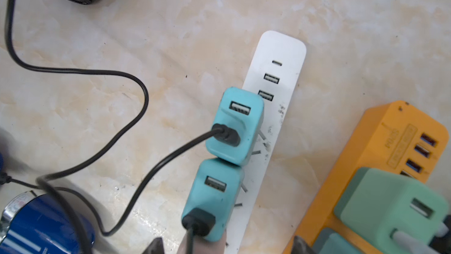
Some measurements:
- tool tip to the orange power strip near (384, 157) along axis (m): 0.071
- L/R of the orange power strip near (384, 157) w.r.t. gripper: right
